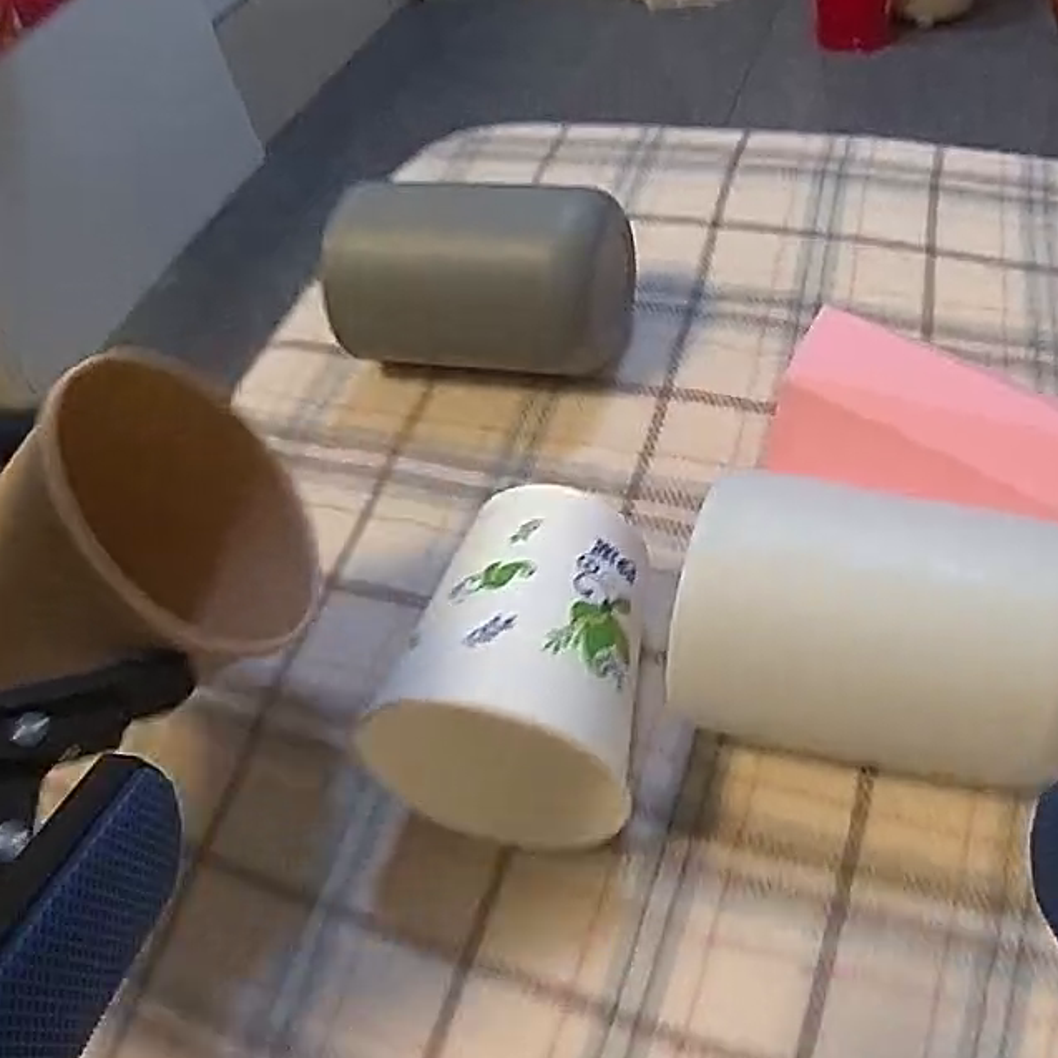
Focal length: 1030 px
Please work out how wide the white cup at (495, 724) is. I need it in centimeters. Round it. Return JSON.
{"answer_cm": 6}

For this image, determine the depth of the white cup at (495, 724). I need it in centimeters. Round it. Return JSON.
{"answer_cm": 23}

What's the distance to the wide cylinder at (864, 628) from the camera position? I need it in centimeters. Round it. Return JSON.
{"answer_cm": 23}

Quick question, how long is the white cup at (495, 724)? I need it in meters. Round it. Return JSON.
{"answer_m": 0.10}

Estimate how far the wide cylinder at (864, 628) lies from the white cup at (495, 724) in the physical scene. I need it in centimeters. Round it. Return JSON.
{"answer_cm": 9}

